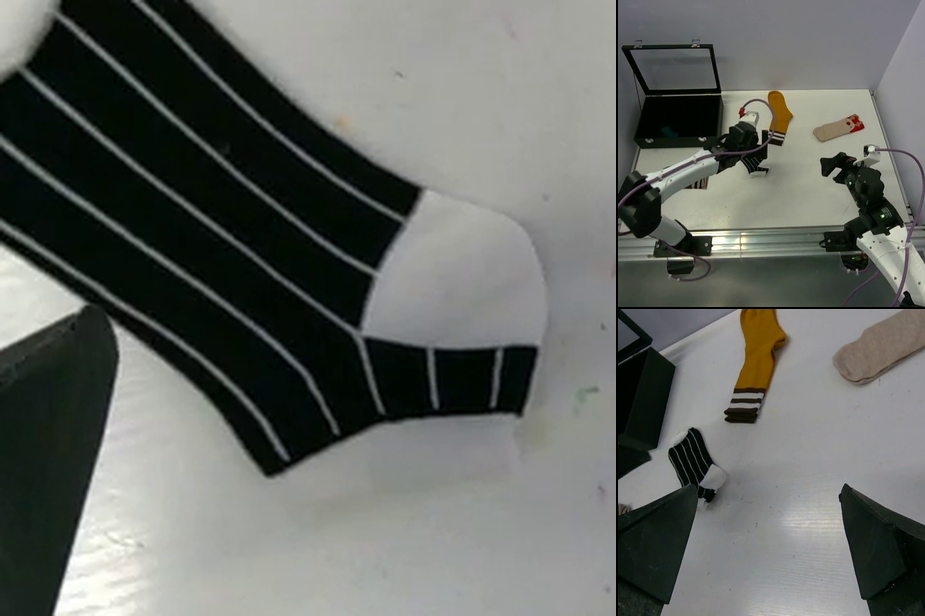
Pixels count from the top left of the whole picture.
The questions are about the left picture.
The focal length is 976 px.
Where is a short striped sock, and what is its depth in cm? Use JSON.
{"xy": [222, 209], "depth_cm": 26.6}
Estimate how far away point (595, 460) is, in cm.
29.2
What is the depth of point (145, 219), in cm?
26.2
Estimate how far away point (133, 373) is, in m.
0.27
